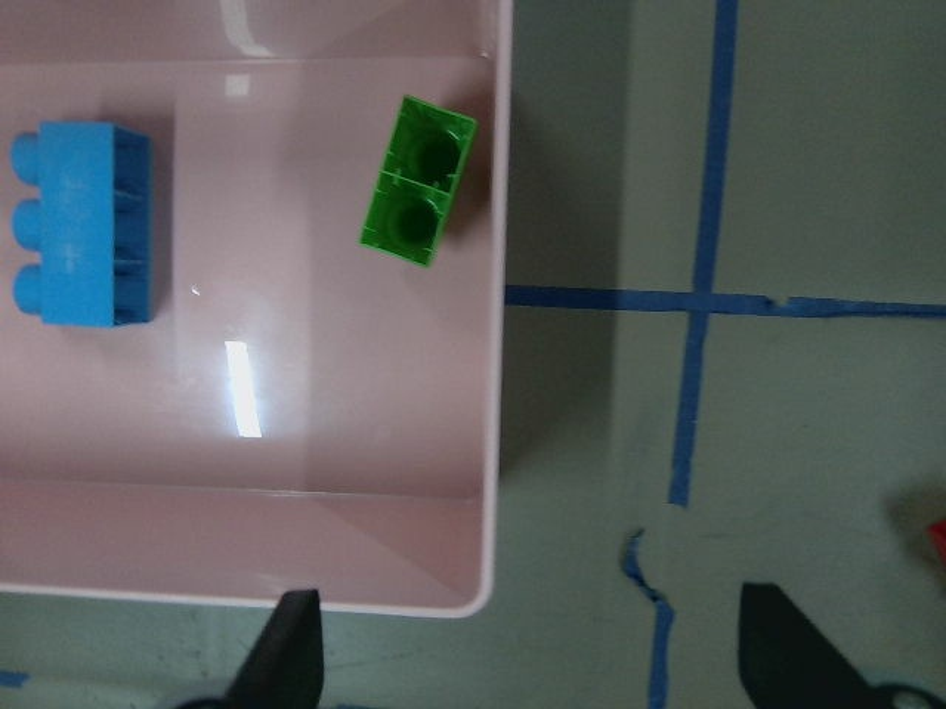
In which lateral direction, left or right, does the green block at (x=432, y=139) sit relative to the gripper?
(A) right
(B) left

(B) left

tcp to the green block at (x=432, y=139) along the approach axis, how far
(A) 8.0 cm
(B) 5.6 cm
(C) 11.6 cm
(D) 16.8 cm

(D) 16.8 cm

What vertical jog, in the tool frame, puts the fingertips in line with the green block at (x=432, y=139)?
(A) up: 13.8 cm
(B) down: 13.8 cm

(A) up: 13.8 cm

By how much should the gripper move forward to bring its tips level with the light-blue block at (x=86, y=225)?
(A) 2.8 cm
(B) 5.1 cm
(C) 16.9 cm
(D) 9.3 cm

(C) 16.9 cm

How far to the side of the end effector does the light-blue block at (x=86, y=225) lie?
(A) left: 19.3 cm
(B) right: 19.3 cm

(A) left: 19.3 cm

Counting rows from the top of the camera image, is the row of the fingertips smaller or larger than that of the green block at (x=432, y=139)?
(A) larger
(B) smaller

(A) larger

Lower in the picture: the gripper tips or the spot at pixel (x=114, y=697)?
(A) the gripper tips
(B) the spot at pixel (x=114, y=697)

(B) the spot at pixel (x=114, y=697)

